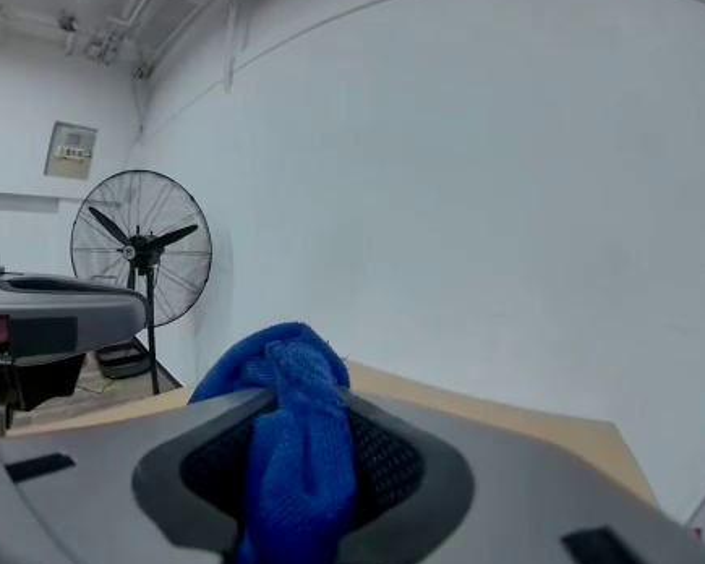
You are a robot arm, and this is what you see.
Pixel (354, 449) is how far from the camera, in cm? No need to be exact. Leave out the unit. 9
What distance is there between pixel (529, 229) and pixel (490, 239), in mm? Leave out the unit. 96
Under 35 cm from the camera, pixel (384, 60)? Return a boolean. false
